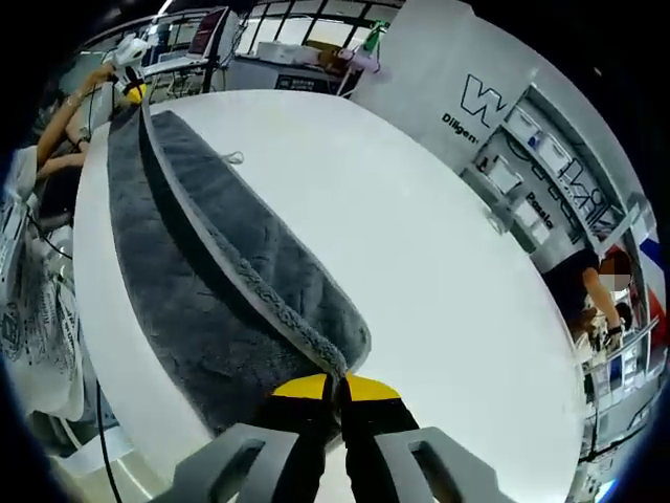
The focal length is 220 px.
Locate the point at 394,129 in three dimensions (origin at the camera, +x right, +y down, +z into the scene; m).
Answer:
(0.268, -0.646, 0.843)

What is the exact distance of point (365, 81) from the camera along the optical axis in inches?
74.74

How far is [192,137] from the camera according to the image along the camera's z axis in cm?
30.4

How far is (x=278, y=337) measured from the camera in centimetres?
18.2

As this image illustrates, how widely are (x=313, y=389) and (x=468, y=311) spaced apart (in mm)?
334

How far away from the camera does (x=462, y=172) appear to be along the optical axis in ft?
6.515

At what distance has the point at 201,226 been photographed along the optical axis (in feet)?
0.590

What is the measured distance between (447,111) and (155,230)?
2.738 meters

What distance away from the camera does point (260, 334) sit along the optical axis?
0.176 metres

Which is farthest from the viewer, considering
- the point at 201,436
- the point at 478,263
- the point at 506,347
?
the point at 478,263

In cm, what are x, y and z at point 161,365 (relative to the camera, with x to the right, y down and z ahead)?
(-15.3, 8.4, 13.6)

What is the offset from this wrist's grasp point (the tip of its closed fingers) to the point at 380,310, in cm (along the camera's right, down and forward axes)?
(4.2, -0.6, 13.0)

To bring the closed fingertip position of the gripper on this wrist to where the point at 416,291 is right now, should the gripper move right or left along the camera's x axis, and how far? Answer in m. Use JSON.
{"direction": "right", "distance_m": 0.103}

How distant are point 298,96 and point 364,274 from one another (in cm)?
83.1

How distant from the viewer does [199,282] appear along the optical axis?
0.177 metres

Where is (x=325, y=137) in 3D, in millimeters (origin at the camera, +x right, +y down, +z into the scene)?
(-27, -335, 488)

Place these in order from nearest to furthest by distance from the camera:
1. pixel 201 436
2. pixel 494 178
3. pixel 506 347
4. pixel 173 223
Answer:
pixel 201 436, pixel 173 223, pixel 506 347, pixel 494 178

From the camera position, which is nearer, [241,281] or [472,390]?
[241,281]

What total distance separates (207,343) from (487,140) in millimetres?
2701

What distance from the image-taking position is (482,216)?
2.115 feet

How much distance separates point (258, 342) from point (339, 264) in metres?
0.141

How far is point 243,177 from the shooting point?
29.7 centimetres

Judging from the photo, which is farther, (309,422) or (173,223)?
(173,223)

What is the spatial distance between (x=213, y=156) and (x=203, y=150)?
1.18 inches

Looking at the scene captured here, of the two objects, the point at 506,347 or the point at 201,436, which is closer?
the point at 201,436

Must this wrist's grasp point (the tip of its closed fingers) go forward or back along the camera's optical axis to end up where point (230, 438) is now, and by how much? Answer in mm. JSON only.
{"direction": "back", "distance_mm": 79}

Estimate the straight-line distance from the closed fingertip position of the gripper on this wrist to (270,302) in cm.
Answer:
7.5
